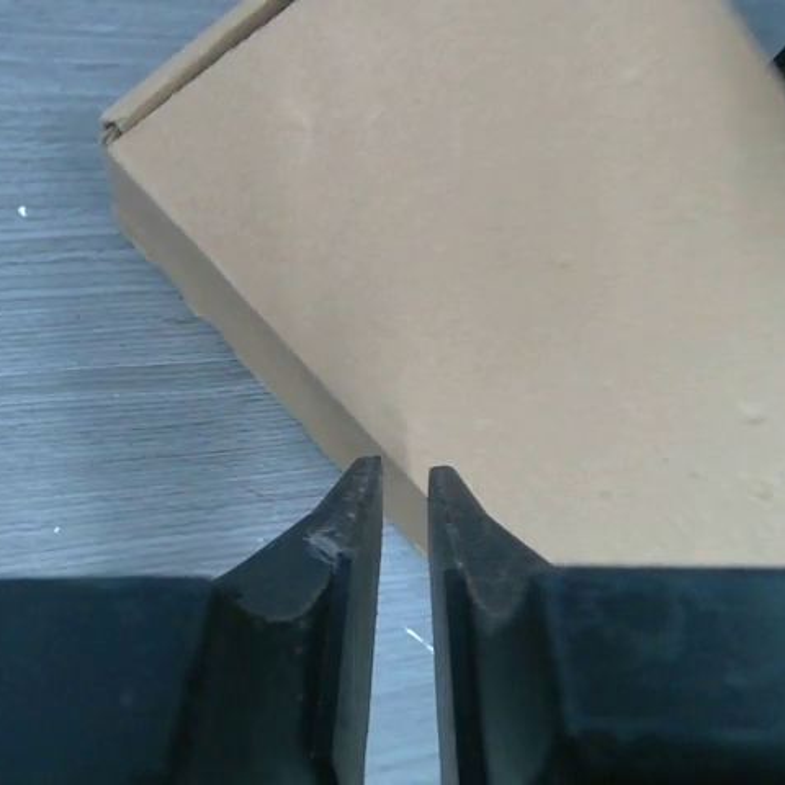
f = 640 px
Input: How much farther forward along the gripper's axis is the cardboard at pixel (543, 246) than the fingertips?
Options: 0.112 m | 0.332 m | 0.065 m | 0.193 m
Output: 0.065 m
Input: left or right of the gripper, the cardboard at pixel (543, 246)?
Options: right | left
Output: right
